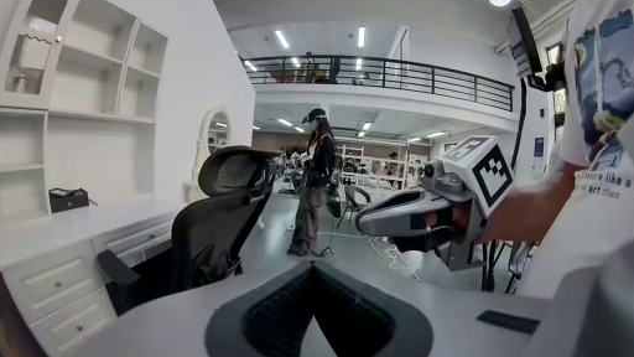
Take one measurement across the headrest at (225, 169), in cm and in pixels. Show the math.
Actual size ≈ 23.6 cm
Endpoints: (198, 175), (276, 160)
Size in pixels = √((276 - 198)² + (175 - 160)²) = 79 px
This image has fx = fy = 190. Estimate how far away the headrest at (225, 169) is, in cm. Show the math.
Depth = focal length · actual size / size in pixels = 190 · 23.6 / 79 = 56.8 cm
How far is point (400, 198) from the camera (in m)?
0.24
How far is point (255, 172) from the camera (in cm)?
58.2
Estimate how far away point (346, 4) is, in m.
4.01
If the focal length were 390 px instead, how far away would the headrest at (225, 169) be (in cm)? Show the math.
Depth = focal length · actual size / size in pixels = 390 · 23.6 / 79 = 116.5 cm
